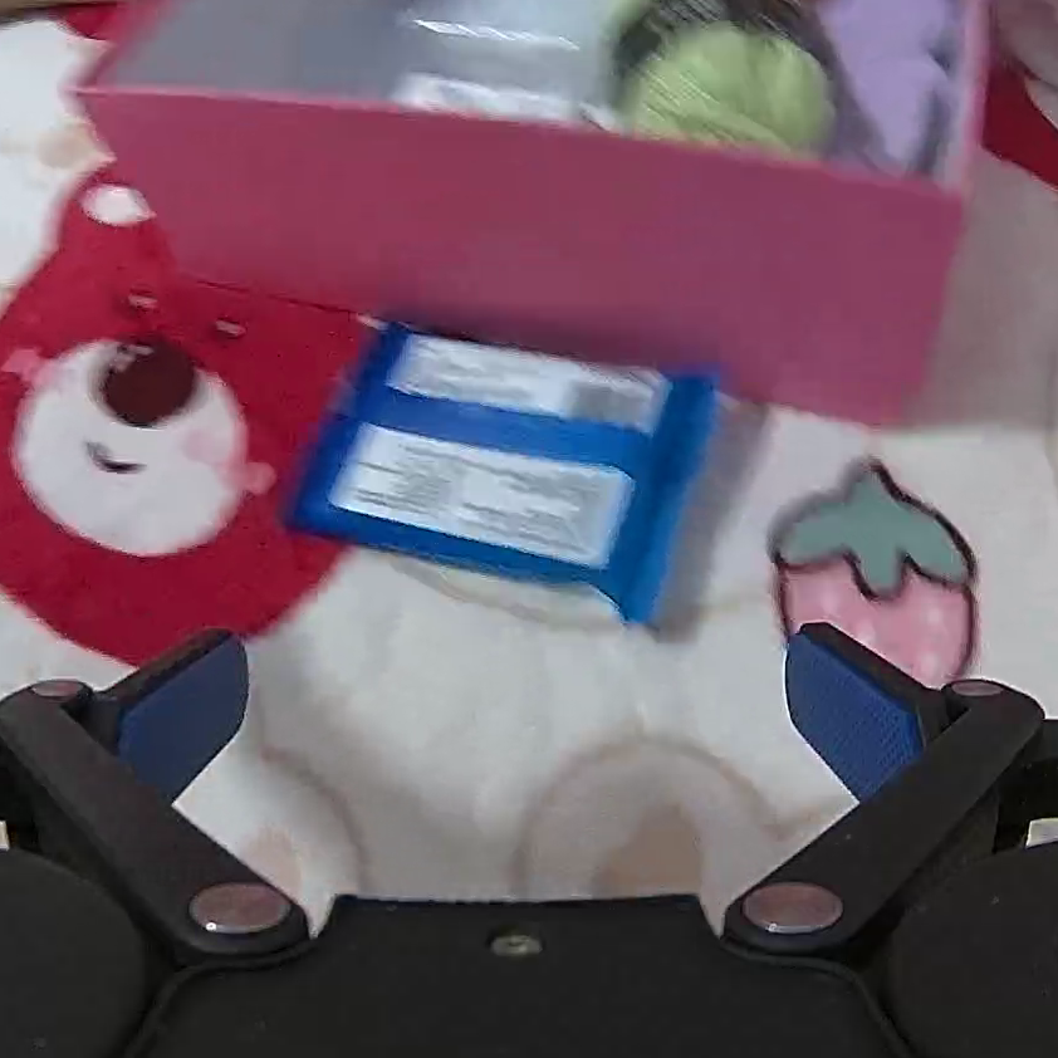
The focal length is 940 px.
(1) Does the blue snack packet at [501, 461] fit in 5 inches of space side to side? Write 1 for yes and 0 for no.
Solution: 1
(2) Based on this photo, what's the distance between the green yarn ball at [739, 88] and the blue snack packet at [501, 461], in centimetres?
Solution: 13.9 centimetres
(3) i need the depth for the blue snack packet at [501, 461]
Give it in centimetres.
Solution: 27.9 centimetres
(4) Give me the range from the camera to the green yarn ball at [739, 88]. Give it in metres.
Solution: 0.278 metres
